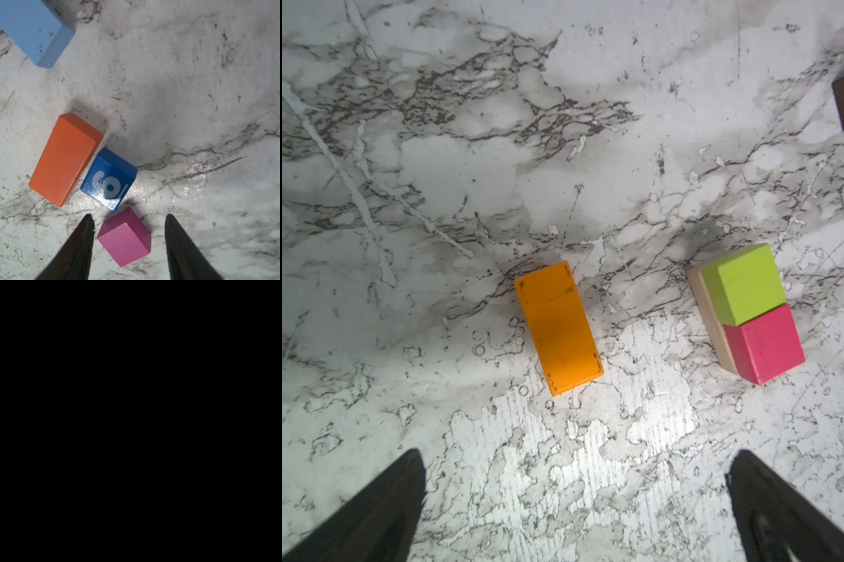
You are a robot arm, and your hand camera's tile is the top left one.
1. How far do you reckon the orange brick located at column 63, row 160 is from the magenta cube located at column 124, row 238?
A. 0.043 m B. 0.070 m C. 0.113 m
B
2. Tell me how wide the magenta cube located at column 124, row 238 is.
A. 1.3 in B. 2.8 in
A
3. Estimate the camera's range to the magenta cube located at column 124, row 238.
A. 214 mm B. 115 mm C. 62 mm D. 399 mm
B
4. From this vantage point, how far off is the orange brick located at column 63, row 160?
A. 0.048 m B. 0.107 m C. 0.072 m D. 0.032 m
B
